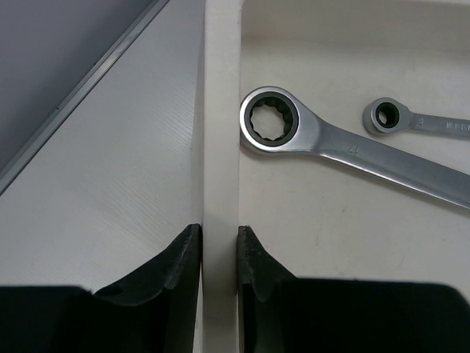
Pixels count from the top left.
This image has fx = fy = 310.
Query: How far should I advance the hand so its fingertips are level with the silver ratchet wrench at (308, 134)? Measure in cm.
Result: I'd say 3.2 centimeters.
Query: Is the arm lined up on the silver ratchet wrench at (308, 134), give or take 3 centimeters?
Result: no
